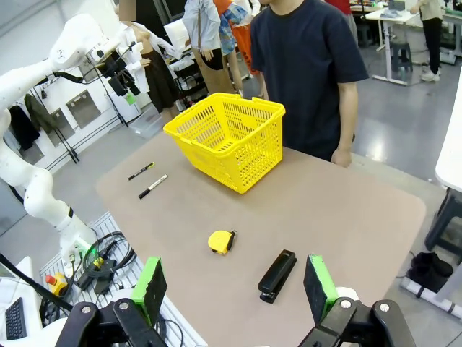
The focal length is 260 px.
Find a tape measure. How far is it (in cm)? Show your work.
Pixel: (220, 242)
Endpoints: (208, 238), (233, 244)
Size in the image = sqrt((233 - 208)^2 + (244 - 238)^2) = 26 px
Physical size ≈ 6.8 cm
Distance = focal length * physical size / size in the image = 260 * 6.8 / 26 = 68.0 cm
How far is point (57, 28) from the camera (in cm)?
302.5
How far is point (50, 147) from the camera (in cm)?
372.8
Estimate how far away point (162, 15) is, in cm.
310.3
